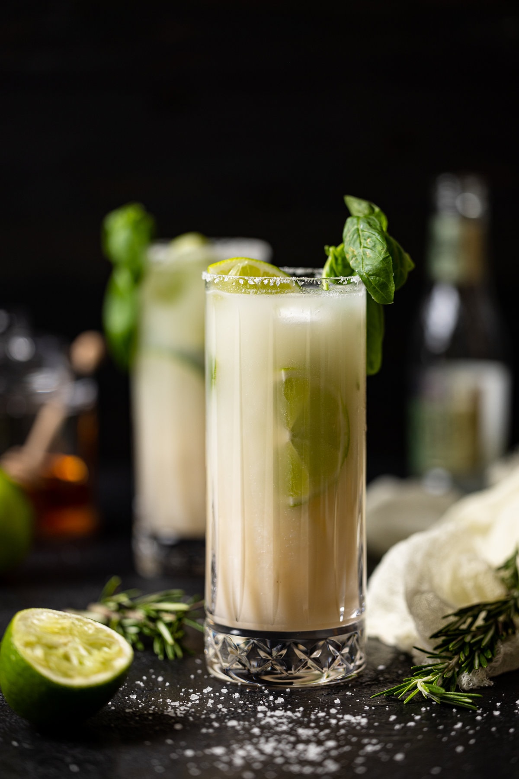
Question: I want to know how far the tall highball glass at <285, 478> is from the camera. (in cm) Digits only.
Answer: 52.3

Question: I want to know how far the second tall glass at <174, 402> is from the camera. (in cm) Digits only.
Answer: 69.7

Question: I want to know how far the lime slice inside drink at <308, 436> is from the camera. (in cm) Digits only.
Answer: 52.2

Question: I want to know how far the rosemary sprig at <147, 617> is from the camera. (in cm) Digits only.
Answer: 58.8

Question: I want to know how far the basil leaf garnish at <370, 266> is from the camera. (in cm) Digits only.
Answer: 51.0

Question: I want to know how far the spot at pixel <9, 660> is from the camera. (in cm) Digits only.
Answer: 49.1

